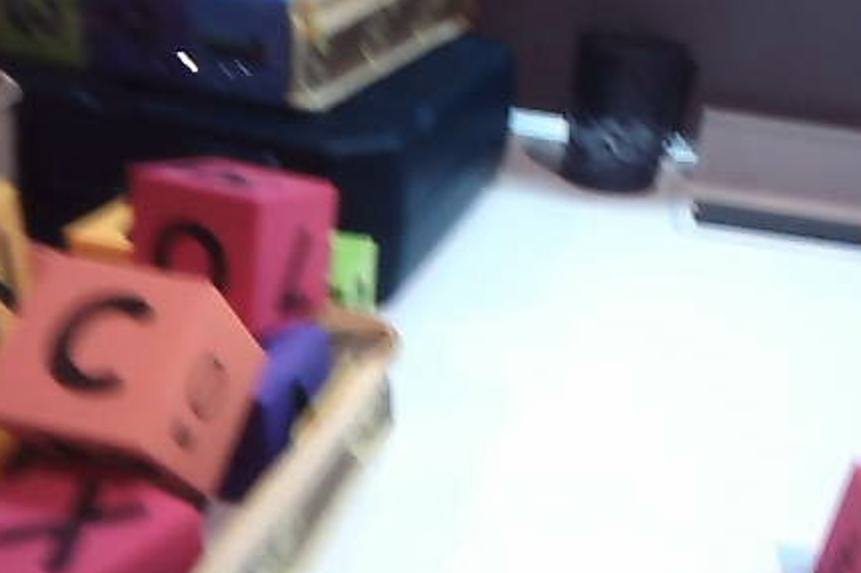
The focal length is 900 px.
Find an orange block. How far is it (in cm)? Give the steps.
Location: (126, 360)
Endpoints: (96, 452), (156, 270)
Span in the image = sqrt((156 - 96)^2 + (452 - 270)^2) = 192 px
Physical span ≈ 5.3 cm
Depth = focal length * physical span / span in the image = 900 * 5.3 / 192 = 24.8 cm
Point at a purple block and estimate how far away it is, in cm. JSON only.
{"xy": [300, 358], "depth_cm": 31.5}
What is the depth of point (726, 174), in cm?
68.7
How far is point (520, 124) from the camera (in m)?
0.737
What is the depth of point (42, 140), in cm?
42.0
